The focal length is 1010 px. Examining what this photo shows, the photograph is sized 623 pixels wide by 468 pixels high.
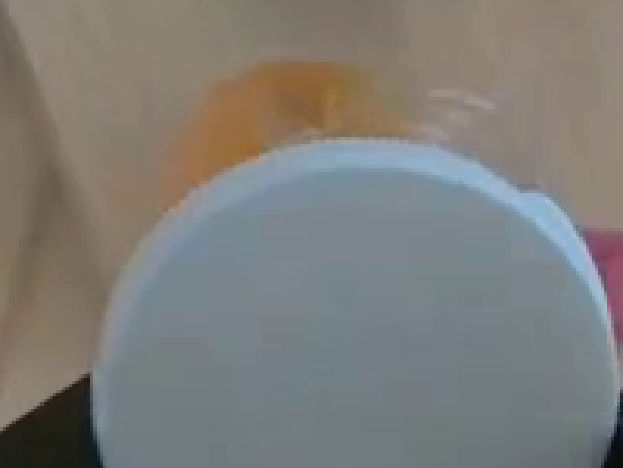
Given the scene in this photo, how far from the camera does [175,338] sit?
85 millimetres

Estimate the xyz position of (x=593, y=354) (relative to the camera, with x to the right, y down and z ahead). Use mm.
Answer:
(24, 10, 88)

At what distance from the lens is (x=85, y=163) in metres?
0.181

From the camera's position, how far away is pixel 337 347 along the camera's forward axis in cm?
8.6

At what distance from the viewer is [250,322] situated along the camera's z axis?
8.5 centimetres

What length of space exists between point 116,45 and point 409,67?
0.187 feet

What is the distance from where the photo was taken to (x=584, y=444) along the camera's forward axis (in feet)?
0.300

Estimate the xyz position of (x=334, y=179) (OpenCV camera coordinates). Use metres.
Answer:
(0.002, -0.004, 0.083)

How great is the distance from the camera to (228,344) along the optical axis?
0.086m

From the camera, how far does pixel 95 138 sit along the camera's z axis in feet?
0.595

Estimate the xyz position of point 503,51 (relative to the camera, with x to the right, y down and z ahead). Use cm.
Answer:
(3.8, -3.6, 20.5)

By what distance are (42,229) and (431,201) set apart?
156mm

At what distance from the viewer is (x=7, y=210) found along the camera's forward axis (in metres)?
0.220

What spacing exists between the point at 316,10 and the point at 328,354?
0.119 metres

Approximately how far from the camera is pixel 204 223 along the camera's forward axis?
0.083 m

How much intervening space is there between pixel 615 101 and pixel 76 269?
121 millimetres
